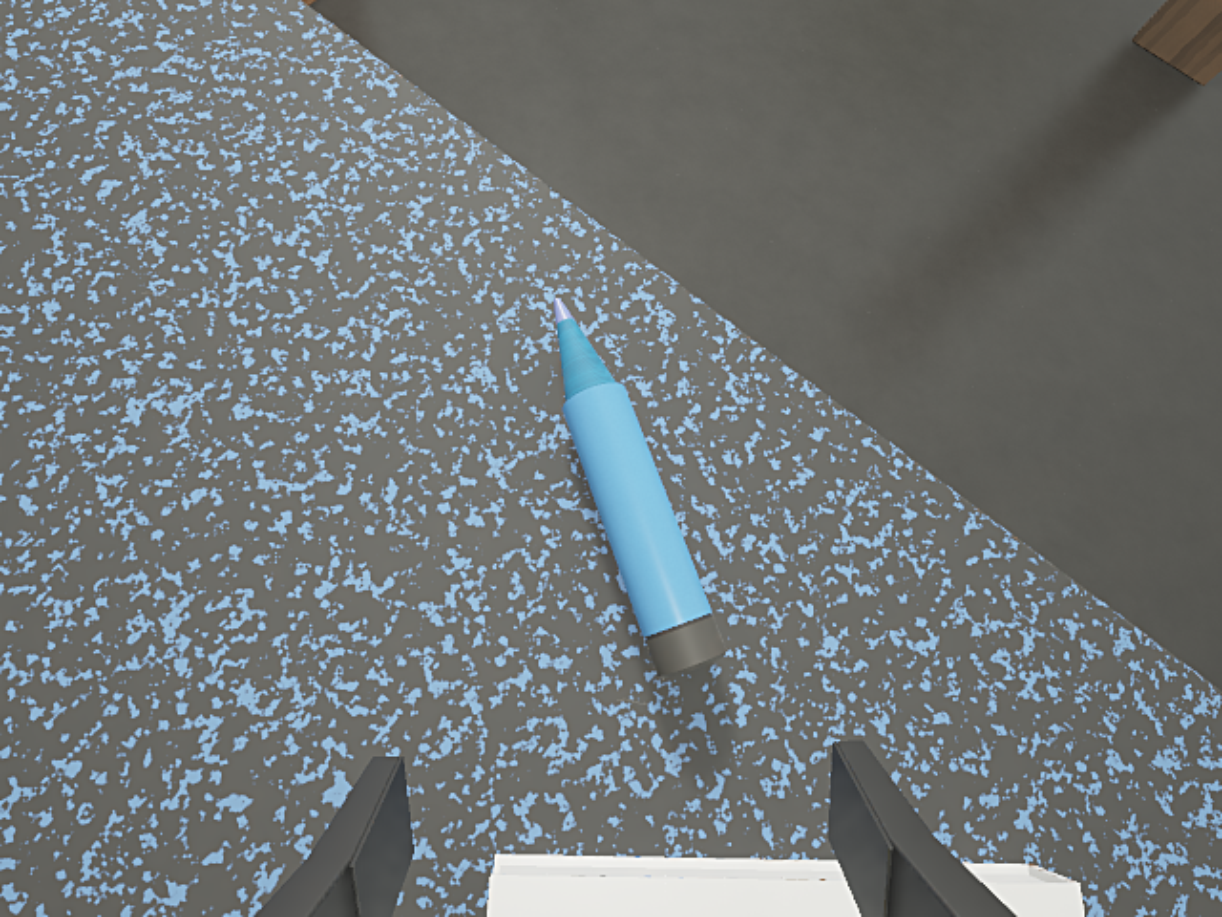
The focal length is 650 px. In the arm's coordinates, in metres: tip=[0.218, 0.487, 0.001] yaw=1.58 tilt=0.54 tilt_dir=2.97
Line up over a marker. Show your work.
Marker: pixel (634, 511)
Going straight down, the gripper lands at: (597, 761)
Error right in the image ~ 0.009 m
Error up in the image ~ 0.059 m
Image right, in the arm's axes = (cos(yaw), sin(yaw)) = (cos(1.58), sin(1.58)) = (-0.009, 1.000)
Image up, in the arm's axes = (-sin(yaw), cos(yaw)) = (-1.000, -0.009)
Move = error right * image right + error up * image up = 0.009 * (-0.009, 1.000) + 0.059 * (-1.000, -0.009) = (-0.059, 0.008) m
Target = tip + move = (0.218, 0.487) + (-0.059, 0.008) = (0.159, 0.495) m
Distance to move = sqrt((-0.059)**2 + 0.008**2) = 0.060 m
Lined up already (within 0.02 m)? 0.060 >= 0.02, so no
